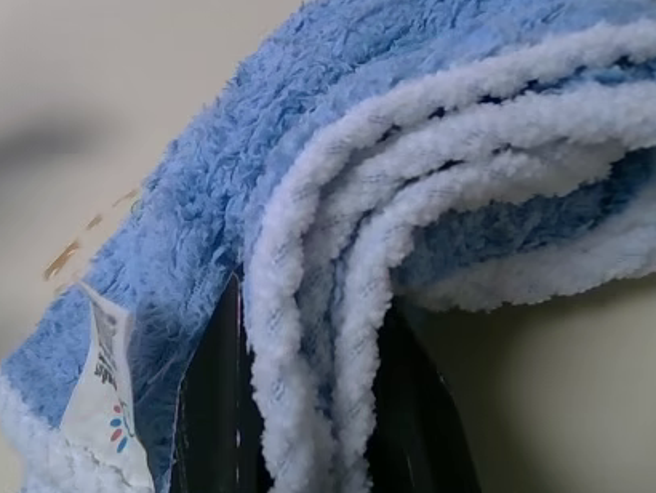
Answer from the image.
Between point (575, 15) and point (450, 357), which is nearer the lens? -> point (575, 15)
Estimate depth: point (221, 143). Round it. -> 5 inches
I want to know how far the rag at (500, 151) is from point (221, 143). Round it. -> 2 inches
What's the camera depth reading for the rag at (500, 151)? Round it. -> 4 inches
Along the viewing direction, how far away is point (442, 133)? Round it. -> 4 inches
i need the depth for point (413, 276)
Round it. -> 4 inches
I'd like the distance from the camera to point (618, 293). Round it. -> 5 inches
